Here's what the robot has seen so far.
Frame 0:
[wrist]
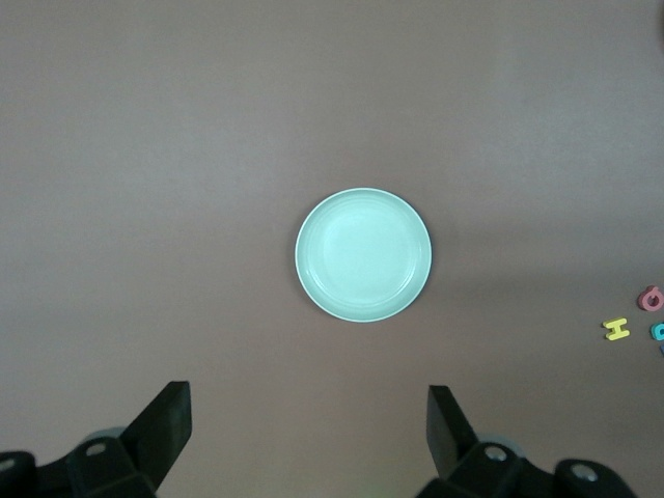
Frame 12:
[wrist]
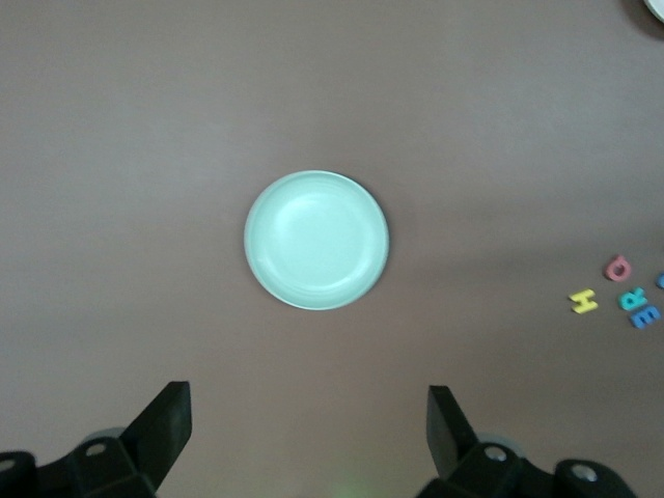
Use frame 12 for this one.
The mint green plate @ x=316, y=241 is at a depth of 59cm.
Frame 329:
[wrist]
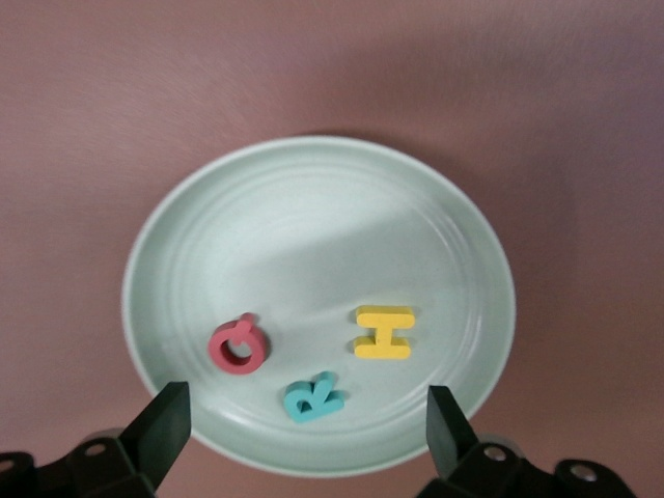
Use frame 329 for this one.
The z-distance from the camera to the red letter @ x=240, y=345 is 24cm.
